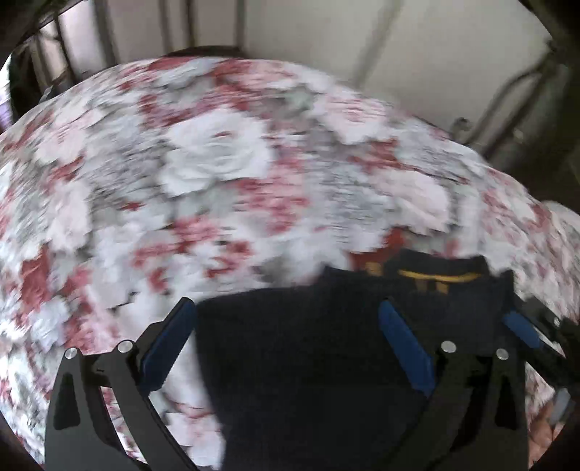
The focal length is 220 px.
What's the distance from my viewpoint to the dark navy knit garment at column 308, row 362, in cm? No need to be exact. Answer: 12cm
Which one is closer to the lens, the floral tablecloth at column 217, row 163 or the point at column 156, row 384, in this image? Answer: the point at column 156, row 384
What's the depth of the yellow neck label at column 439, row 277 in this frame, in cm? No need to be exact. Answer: 15cm
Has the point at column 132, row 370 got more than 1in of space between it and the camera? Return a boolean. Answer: true
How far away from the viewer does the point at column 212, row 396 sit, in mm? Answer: 114mm
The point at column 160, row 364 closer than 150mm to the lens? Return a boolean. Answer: true
